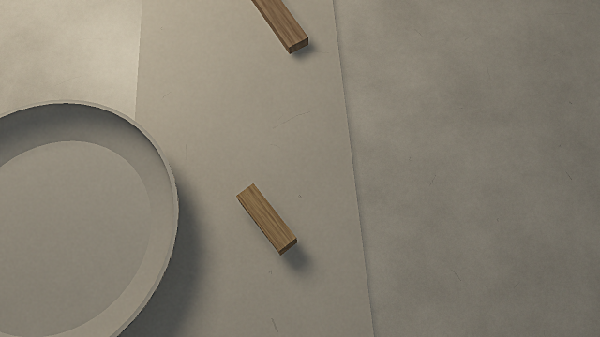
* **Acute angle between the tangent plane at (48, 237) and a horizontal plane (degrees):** 0
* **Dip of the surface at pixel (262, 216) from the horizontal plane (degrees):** 0
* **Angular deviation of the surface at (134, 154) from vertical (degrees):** 63
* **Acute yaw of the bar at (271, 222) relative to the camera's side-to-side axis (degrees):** 52
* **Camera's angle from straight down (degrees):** 21
